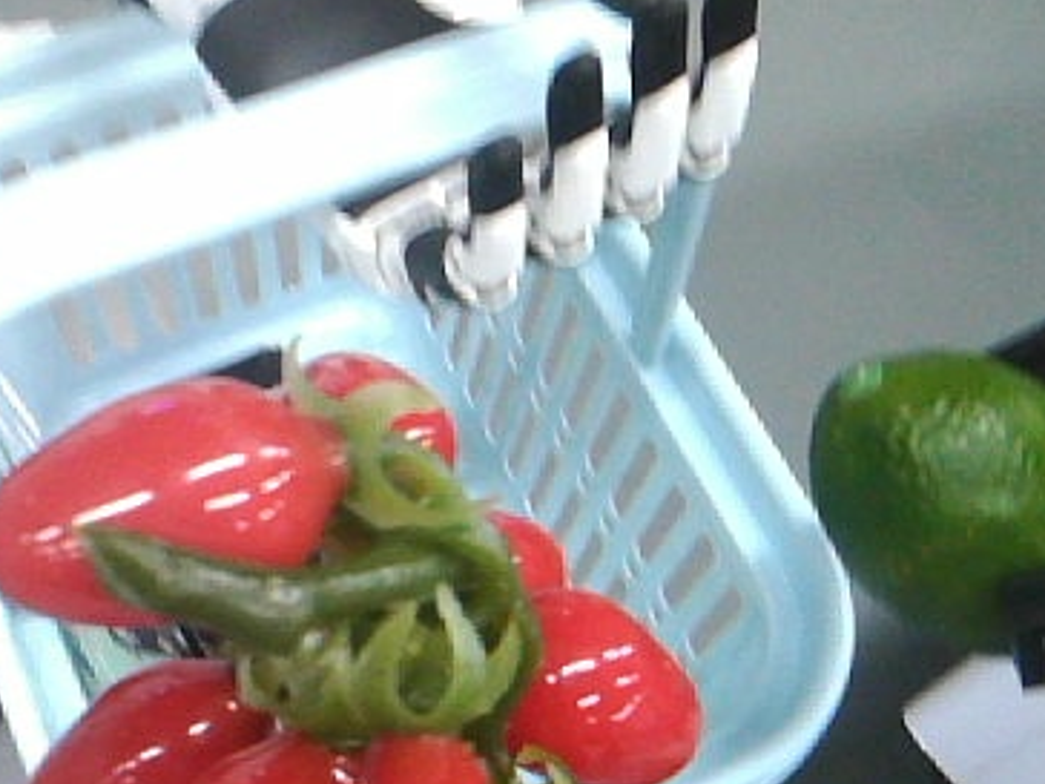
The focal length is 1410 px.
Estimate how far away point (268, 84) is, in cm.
34.3
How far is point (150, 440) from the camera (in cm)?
12.1
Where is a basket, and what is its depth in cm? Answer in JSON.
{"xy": [70, 231], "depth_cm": 31.1}
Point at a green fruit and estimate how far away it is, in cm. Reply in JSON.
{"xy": [957, 475], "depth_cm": 30.9}
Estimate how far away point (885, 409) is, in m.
0.32
